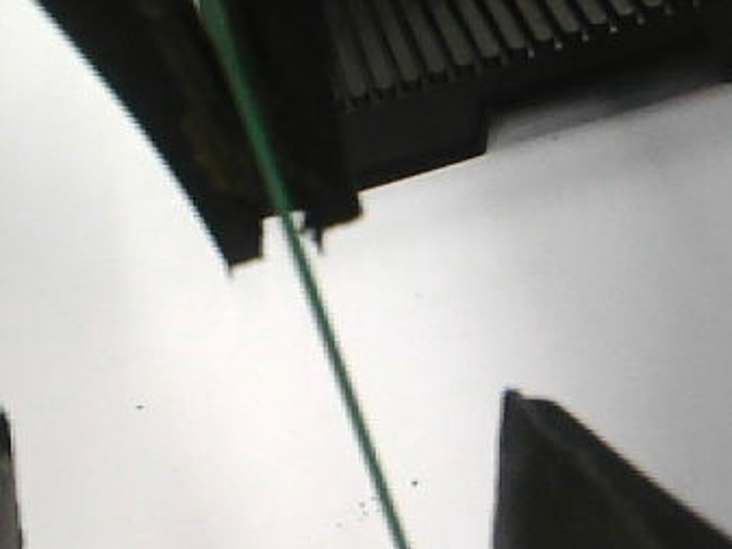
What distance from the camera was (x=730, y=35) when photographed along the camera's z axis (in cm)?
37.4

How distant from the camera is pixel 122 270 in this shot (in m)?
0.39

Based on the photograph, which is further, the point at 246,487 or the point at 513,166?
the point at 513,166

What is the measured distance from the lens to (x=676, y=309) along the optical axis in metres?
0.34

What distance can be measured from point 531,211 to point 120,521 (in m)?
0.17

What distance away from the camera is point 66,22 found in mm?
102

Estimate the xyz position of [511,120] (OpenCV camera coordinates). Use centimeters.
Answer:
(5.0, -5.4, 38.0)

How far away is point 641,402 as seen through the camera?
1.062 feet

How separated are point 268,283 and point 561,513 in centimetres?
27.5

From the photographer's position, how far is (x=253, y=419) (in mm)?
340

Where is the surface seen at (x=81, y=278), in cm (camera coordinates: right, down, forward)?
(-10.4, 0.2, 38.5)

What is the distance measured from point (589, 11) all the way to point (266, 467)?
0.608 ft

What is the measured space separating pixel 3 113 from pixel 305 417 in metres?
0.21

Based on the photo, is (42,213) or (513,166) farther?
(42,213)

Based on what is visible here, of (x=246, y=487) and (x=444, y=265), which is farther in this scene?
(x=444, y=265)

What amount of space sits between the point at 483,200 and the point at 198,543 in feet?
0.49

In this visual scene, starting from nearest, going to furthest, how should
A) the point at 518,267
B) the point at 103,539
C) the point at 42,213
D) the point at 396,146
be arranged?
the point at 103,539 → the point at 518,267 → the point at 396,146 → the point at 42,213

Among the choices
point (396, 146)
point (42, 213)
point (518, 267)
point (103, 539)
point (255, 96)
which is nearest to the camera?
point (255, 96)

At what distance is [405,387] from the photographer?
339 mm

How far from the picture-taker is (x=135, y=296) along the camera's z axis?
376 mm

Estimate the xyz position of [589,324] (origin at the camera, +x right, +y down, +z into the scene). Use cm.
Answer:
(6.7, 1.5, 34.0)

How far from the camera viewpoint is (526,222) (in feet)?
1.20
